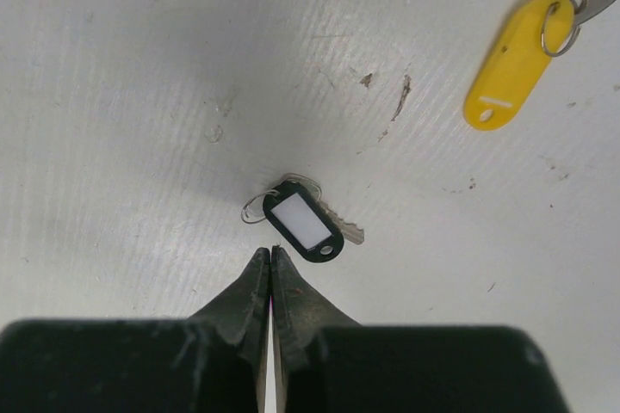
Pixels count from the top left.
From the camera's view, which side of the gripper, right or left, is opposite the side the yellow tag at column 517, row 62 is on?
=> Left
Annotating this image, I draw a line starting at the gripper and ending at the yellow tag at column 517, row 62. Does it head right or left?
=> Right
